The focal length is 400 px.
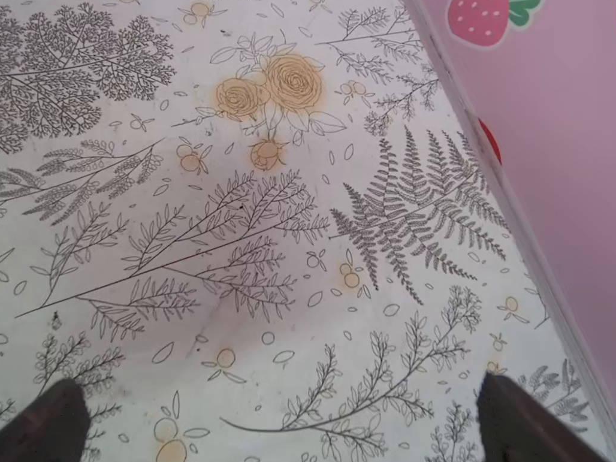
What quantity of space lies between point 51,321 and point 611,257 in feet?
1.09

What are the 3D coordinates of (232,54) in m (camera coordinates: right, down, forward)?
(-0.052, -0.114, 0.263)

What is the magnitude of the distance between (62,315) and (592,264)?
1.074 ft

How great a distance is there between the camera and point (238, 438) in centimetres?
20.1

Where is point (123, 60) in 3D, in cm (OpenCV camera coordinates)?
(-11.6, -9.9, 23.3)

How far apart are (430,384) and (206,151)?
17.8cm

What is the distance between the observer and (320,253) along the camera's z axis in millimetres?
243

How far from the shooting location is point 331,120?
27.5 cm

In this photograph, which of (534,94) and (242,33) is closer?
(242,33)

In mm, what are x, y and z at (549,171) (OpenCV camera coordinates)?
(180, -44, 314)

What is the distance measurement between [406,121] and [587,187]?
128 millimetres

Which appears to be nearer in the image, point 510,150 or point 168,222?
point 168,222

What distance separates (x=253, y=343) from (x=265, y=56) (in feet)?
0.58

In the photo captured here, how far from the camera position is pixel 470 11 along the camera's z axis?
358 millimetres

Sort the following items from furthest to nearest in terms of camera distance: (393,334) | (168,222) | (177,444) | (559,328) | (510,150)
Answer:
(510,150) > (559,328) > (393,334) > (168,222) > (177,444)

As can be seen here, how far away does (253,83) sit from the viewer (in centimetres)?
26.1

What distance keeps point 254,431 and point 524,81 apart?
305 mm

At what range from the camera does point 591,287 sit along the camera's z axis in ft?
0.98

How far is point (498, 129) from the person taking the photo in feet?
1.14

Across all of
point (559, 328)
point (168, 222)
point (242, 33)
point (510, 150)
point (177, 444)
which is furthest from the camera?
point (510, 150)

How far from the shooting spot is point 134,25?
0.796 ft

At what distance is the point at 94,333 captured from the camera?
0.626ft

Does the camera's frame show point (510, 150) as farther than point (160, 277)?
Yes
